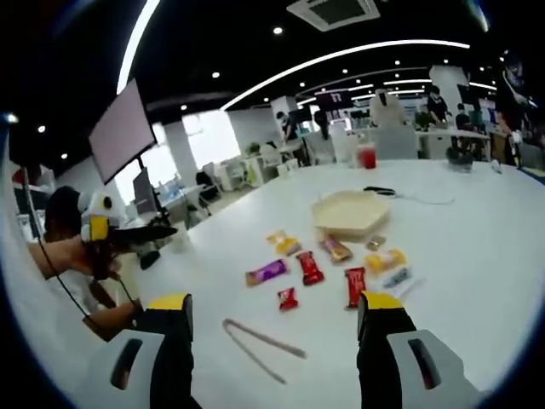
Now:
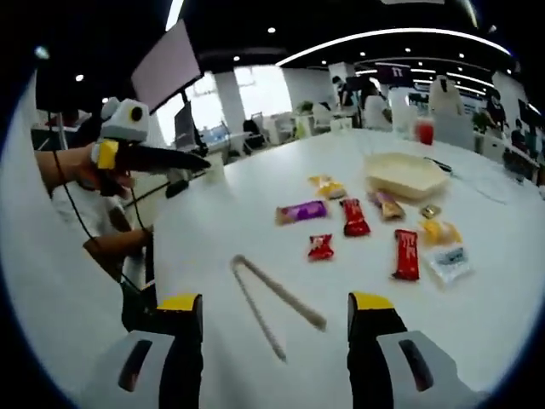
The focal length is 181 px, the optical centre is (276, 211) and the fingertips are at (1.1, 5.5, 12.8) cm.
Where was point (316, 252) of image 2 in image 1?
[285, 304]
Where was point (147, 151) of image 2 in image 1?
[124, 232]
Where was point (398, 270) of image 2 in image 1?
[350, 303]
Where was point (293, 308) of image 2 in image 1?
[280, 348]
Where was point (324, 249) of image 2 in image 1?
[290, 300]
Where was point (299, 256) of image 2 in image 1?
[272, 310]
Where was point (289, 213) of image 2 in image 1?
[257, 276]
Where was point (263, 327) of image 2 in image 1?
[262, 366]
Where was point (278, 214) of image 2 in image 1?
[247, 278]
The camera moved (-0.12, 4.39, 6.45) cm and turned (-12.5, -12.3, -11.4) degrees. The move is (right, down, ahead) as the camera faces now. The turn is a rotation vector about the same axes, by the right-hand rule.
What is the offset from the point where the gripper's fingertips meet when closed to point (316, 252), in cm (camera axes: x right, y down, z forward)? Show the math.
In image 1: (285, 304)
Lens distortion: too large to triangulate
Depth ≈ 20.7 cm
Right of the camera ≈ 4.8 cm
Down from the camera ≈ 4.9 cm
Offset = (right, down, depth) - fingertips = (4.8, 4.9, 20.7) - (1.1, 5.5, 12.8) = (3.7, -0.6, 7.9) cm
Between the fingers? no
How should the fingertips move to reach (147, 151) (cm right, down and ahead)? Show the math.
In image 1: (124, 232)
Lens distortion: too large to triangulate
Depth ≈ 20.9 cm
Right of the camera ≈ -19.2 cm
Down from the camera ≈ -9.0 cm
Offset = (right, down, depth) - fingertips = (-19.2, -9.0, 20.9) - (1.1, 5.5, 12.8) = (-20.3, -14.5, 8.1) cm
Between the fingers? no
